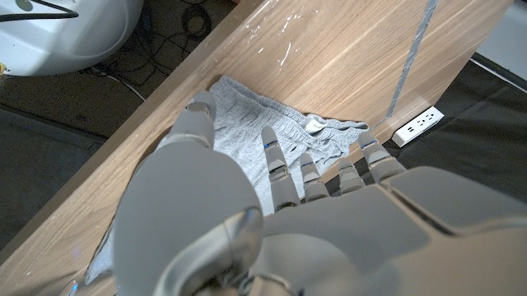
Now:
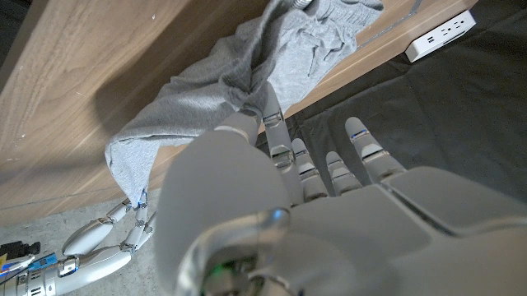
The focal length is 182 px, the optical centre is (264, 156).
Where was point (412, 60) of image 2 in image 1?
[400, 145]
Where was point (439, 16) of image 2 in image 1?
[412, 113]
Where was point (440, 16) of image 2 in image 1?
[412, 112]
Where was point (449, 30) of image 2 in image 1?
[423, 121]
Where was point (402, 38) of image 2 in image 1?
[386, 130]
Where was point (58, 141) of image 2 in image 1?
[62, 270]
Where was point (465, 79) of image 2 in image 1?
[456, 158]
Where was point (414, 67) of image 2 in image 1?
[404, 151]
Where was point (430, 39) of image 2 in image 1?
[410, 129]
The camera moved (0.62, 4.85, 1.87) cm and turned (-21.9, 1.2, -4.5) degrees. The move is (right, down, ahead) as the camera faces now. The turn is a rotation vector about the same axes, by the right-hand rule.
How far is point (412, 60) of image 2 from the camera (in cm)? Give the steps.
Same point in image 1: (400, 145)
Lens distortion: small, but non-square pixels can throw off triangulation
Depth ≈ 63.2 cm
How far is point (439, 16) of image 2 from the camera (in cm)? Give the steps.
Same point in image 1: (412, 113)
Lens distortion: small, but non-square pixels can throw off triangulation
Depth ≈ 50.2 cm
